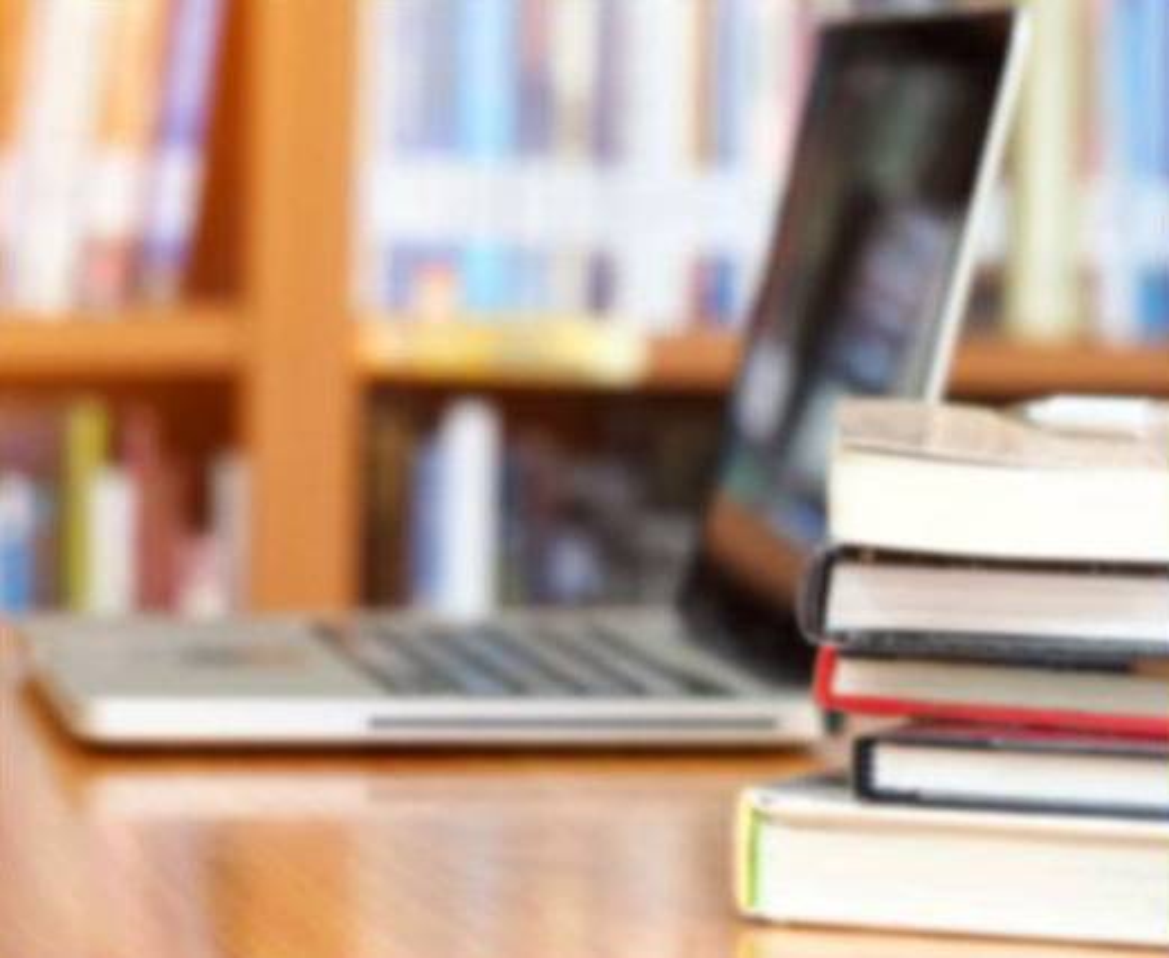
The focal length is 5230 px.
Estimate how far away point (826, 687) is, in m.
1.326
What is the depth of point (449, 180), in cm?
241.0
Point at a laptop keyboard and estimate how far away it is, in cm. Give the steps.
Position in the image: (521, 660)
Edges: (342, 647), (728, 687)
Size in the image = √((728 − 342)² + (687 − 647)²) = 388 px
True size ≈ 12.5 cm
Depth = focal length × true size ÷ size in the image = 5230 × 12.5 ÷ 388 = 168.5 cm
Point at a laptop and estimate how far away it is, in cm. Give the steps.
Position in the image: (757, 508)
Edges: (104, 743), (1019, 70)
Size in the image = √((1019 − 104)² + (743 − 70)²) = 1136 px
True size ≈ 36.8 cm
Depth = focal length × true size ÷ size in the image = 5230 × 36.8 ÷ 1136 = 169.4 cm
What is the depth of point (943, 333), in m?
1.581
